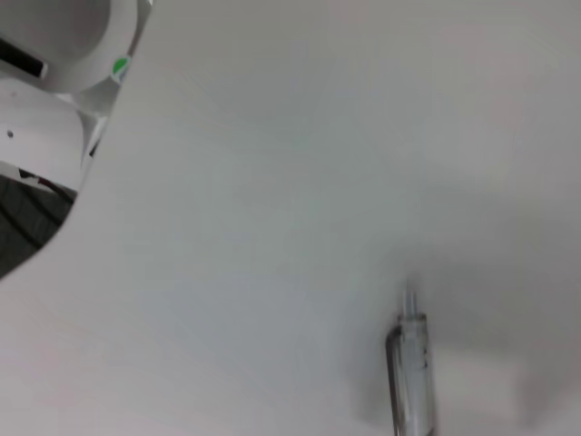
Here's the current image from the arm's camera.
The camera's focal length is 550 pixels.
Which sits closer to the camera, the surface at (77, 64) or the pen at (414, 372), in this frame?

The pen at (414, 372)

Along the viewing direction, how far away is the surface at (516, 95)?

About 21.6cm

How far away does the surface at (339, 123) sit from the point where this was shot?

About 22.0cm

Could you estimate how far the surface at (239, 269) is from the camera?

About 22.1cm

